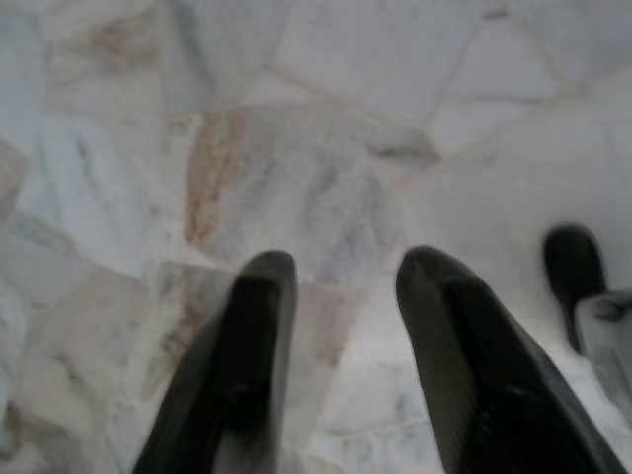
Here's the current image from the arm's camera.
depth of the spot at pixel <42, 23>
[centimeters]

96.0

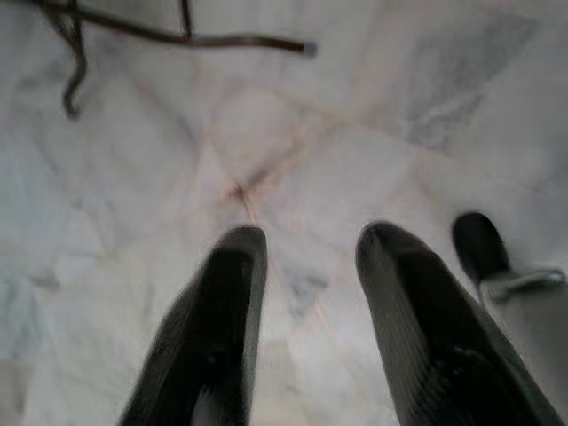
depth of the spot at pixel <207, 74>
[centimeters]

81.3

